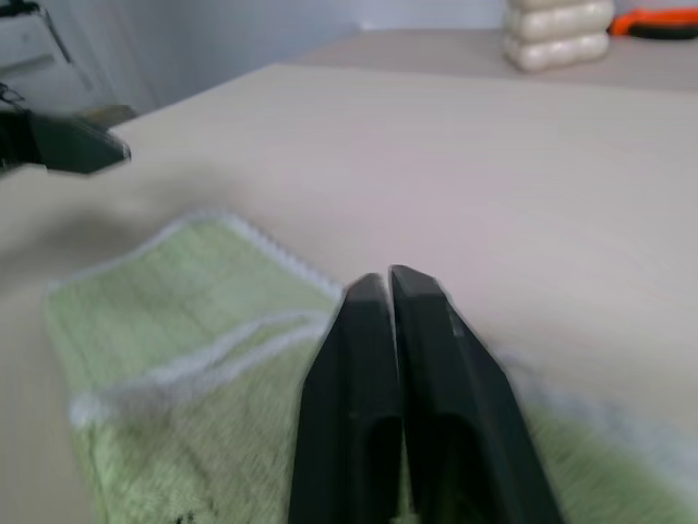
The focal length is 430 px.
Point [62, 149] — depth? That's 20.8cm.
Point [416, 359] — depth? That's 6.5cm.
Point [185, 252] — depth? That's 27.3cm.
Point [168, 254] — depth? That's 27.5cm.
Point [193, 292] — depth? That's 23.8cm.
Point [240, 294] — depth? That's 22.8cm.
